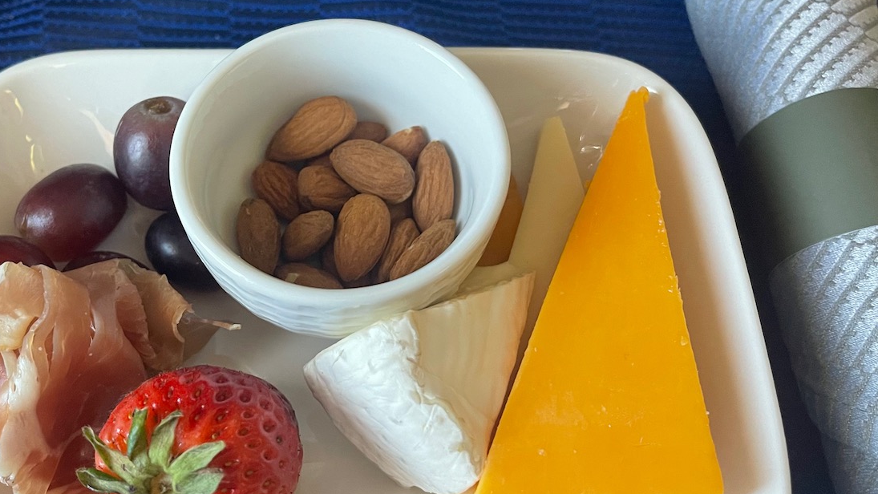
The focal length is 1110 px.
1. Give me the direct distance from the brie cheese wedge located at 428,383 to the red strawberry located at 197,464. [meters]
~0.053 meters.
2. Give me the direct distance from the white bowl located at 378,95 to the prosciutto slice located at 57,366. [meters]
~0.105 meters.
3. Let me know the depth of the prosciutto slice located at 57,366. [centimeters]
~25.1 centimeters.
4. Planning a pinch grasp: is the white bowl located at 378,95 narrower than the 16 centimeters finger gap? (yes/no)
Yes.
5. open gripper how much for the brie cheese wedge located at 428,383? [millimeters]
~36 millimeters.
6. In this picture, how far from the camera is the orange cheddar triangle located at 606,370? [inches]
~9.7 inches.
